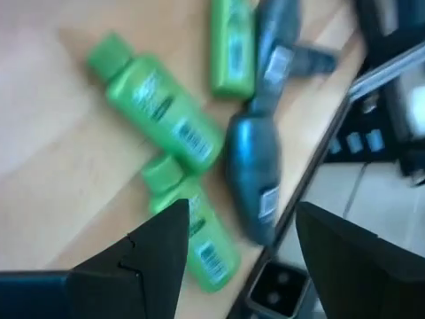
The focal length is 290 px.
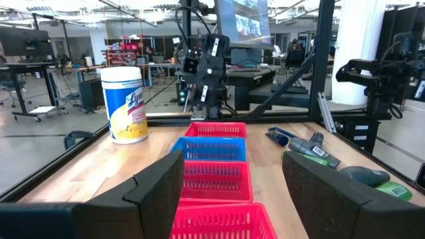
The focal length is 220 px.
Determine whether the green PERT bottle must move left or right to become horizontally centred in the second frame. Left
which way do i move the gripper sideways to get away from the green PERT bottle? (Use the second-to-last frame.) Right
